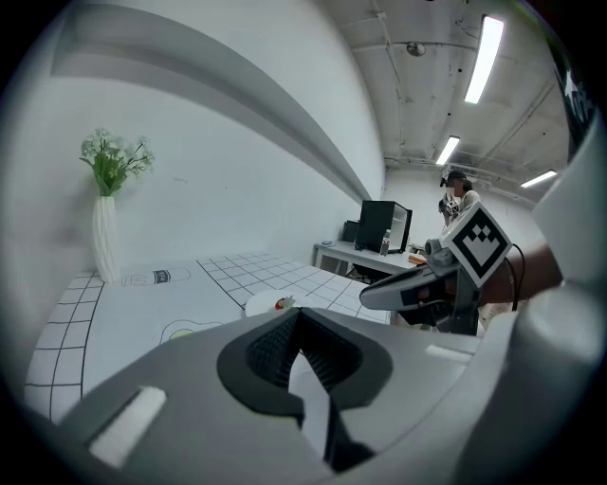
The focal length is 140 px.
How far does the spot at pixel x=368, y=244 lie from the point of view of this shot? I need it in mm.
1247 mm
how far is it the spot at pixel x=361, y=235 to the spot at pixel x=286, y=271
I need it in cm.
103.4 cm
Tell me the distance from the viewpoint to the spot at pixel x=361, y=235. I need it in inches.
51.6 in
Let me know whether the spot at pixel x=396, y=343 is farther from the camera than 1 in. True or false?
true
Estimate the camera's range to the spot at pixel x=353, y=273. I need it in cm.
237.2 cm
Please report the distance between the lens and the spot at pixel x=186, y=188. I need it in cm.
38.0 cm
